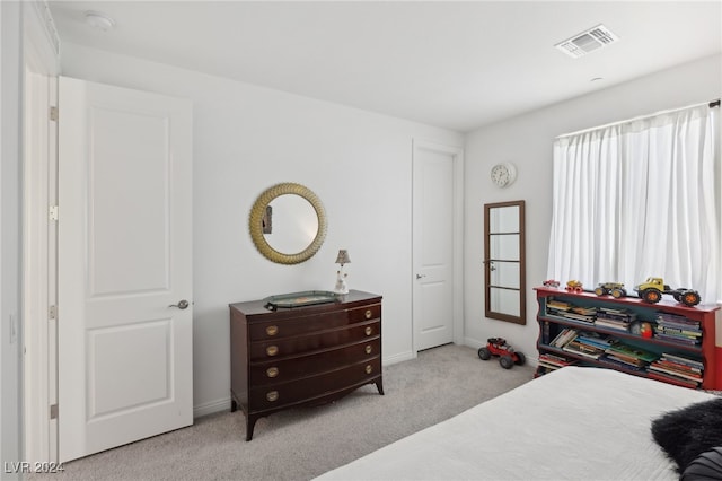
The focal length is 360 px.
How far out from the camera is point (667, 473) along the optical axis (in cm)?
107

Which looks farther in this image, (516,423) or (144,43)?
(144,43)

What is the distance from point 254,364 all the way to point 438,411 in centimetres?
147

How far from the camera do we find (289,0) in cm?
199

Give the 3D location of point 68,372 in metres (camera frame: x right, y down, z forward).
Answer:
(-1.80, 0.81, 2.23)

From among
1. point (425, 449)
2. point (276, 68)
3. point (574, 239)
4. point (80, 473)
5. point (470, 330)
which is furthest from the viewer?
point (470, 330)

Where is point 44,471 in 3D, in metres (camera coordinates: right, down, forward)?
(-1.86, 1.36, 2.14)

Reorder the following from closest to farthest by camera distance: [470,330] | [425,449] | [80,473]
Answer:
1. [425,449]
2. [80,473]
3. [470,330]

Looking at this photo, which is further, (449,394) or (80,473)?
(449,394)

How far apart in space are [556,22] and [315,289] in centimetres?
267

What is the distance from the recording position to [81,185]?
7.40 ft

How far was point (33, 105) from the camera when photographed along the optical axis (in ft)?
7.01

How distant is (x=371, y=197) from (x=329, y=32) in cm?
175

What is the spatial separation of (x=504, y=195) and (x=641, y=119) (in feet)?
4.57

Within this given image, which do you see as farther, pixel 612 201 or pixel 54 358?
pixel 612 201

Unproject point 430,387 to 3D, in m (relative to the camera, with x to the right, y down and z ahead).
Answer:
(0.63, 1.34, 3.30)

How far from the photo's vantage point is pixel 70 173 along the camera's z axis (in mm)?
2227

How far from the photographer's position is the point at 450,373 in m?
3.64

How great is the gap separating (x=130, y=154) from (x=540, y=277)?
149 inches

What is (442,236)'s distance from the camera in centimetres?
446

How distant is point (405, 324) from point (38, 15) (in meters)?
3.70

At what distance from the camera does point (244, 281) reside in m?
3.01

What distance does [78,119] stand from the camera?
2248 millimetres
